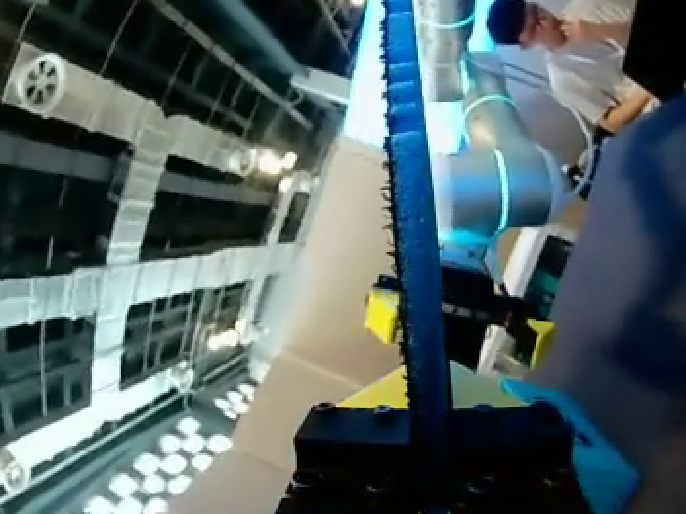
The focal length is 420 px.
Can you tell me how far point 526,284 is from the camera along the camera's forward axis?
174.9cm

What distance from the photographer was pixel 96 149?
4.329 m

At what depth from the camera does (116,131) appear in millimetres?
4068

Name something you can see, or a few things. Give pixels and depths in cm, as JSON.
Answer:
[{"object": "insole", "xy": [409, 178], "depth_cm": 7.4}]

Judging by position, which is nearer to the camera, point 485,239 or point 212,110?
point 485,239

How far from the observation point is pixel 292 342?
293.8 cm

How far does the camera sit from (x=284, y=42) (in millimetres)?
6037

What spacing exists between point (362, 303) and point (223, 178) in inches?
183.06

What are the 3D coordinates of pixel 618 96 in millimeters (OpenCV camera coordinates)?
(1017, -594, 1212)

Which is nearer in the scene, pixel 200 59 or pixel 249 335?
pixel 200 59

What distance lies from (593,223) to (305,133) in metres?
7.243

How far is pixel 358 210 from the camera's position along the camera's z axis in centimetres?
256.3

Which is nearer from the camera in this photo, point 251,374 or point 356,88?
point 356,88

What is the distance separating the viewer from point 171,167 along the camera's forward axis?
18.018 feet

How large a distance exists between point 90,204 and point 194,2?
2898 millimetres

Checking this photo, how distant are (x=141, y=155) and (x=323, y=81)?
353.9 centimetres

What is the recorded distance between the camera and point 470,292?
32.6 centimetres

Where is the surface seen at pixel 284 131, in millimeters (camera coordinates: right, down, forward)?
(-1148, -2266, 7407)
